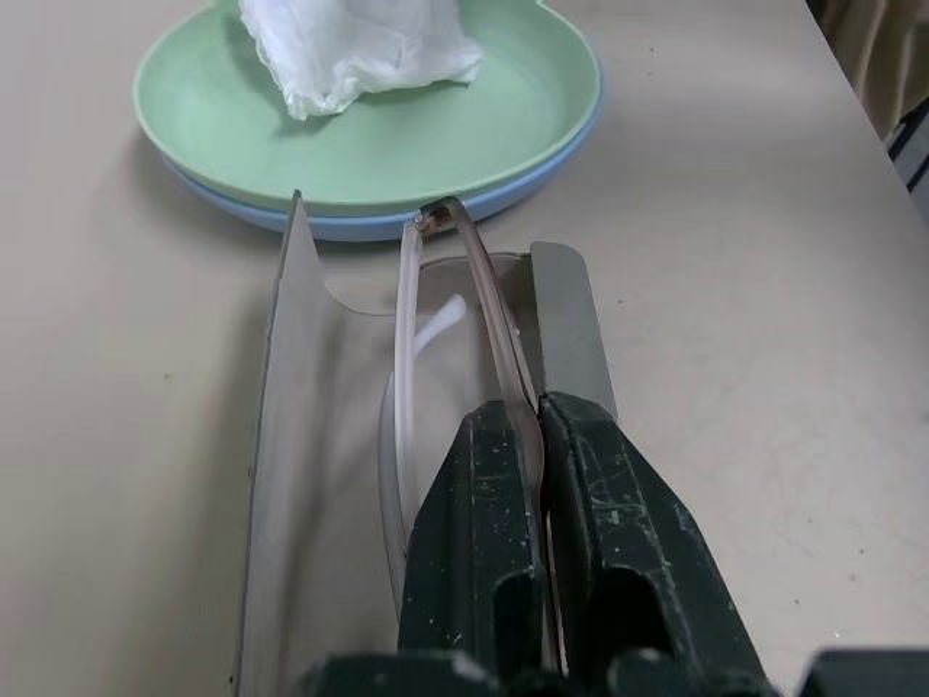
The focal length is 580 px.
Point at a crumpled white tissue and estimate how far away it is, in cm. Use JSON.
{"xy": [356, 50], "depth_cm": 25.6}
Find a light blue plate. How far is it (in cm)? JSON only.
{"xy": [365, 221], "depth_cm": 18.6}
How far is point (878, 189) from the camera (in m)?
0.22
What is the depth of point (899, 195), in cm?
22.2
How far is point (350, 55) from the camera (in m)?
0.26
